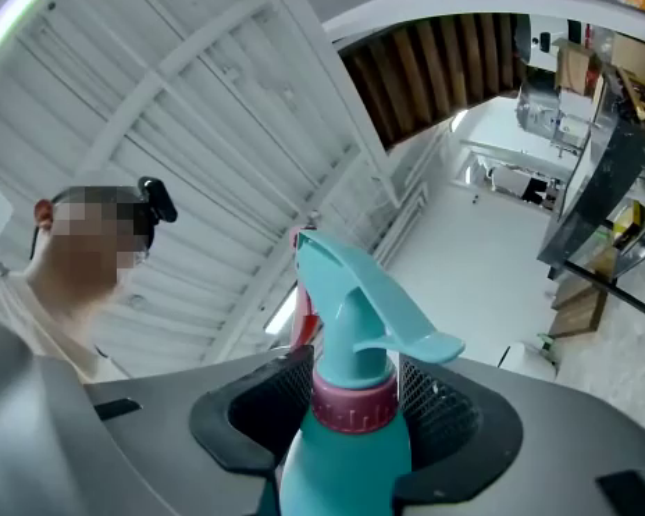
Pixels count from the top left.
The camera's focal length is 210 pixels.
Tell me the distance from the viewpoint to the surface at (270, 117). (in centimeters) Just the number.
156.9
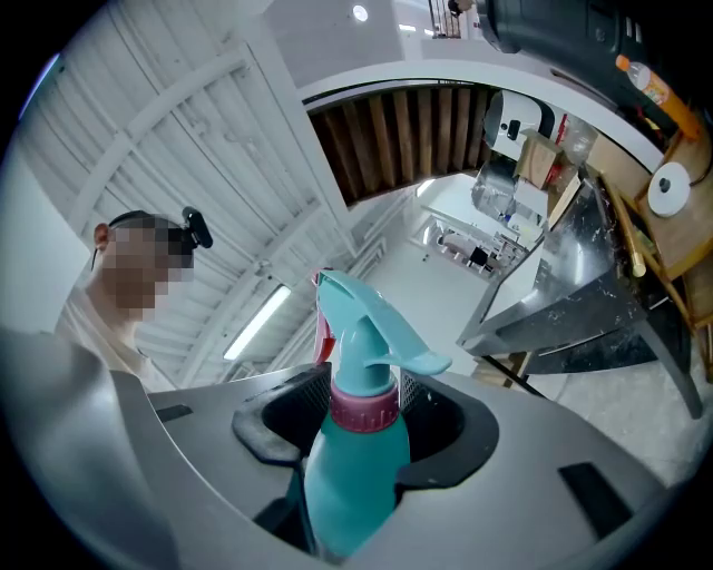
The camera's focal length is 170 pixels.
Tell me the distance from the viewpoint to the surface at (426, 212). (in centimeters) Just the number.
352.1
